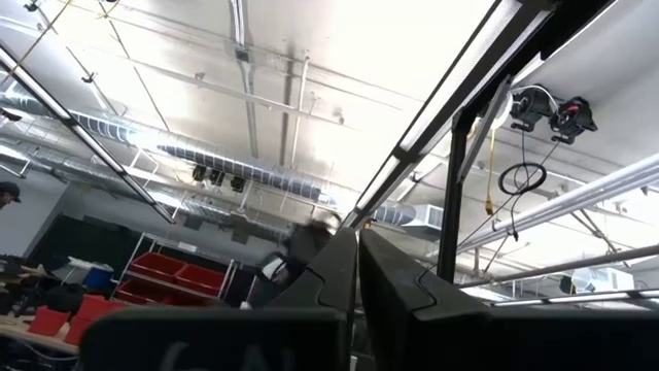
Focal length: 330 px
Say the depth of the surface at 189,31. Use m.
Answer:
2.58 meters
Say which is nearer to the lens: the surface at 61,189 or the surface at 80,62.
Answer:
The surface at 80,62
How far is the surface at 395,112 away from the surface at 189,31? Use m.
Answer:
1.76 meters
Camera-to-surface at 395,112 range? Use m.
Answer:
2.78 meters
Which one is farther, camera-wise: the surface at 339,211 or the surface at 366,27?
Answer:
The surface at 339,211
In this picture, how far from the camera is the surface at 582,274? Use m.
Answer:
4.23 meters
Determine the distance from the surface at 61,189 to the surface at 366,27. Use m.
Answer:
4.99 meters
